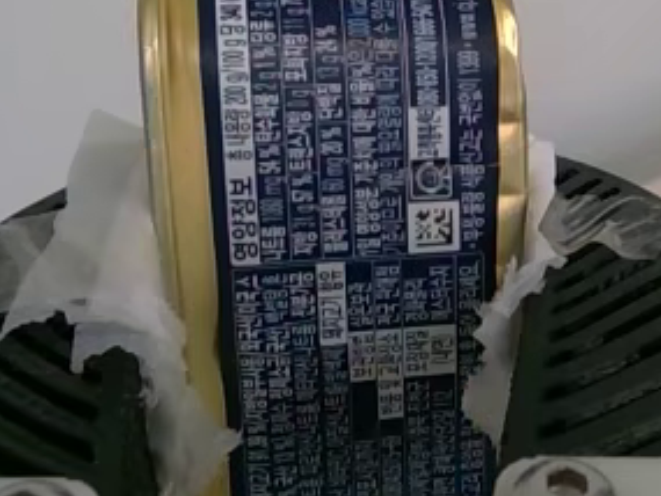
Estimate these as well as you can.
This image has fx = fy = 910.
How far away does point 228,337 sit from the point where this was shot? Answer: about 0.109 metres
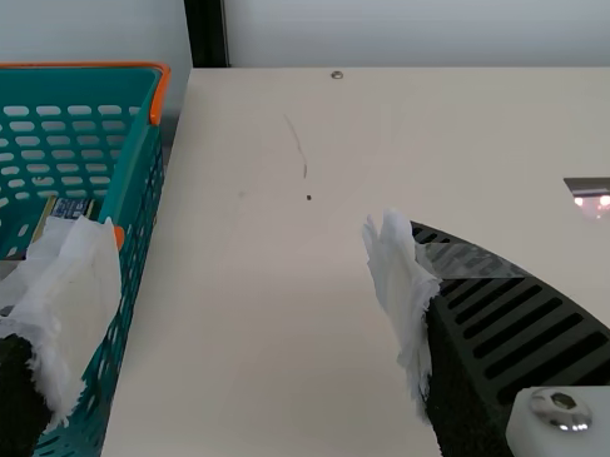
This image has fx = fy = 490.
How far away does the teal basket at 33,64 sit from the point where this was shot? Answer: about 0.473 metres
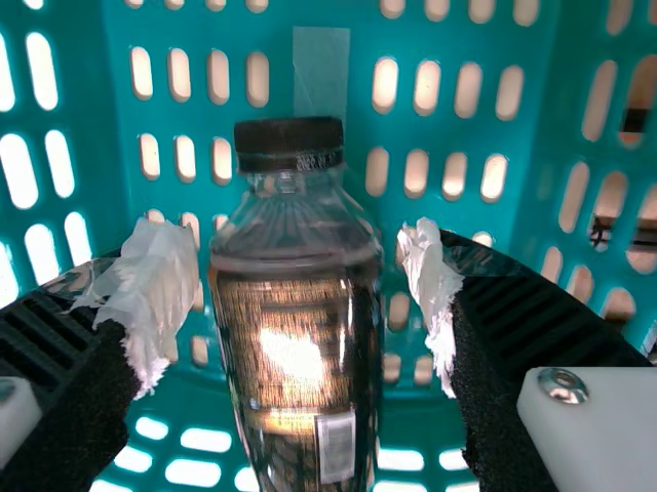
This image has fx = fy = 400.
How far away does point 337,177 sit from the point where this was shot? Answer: about 0.144 metres
